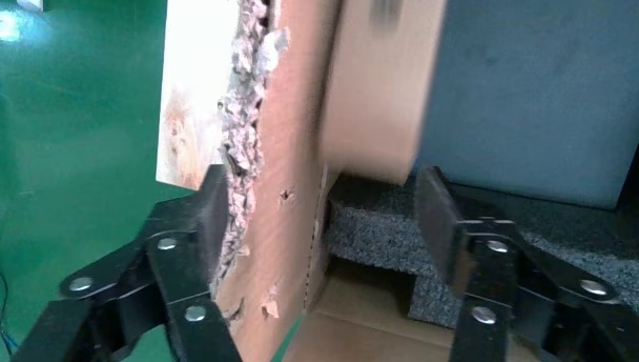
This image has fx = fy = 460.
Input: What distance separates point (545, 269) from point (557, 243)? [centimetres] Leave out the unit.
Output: 23.0
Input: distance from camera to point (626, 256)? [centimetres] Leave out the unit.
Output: 30.6
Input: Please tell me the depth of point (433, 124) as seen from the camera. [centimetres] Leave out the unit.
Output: 39.9
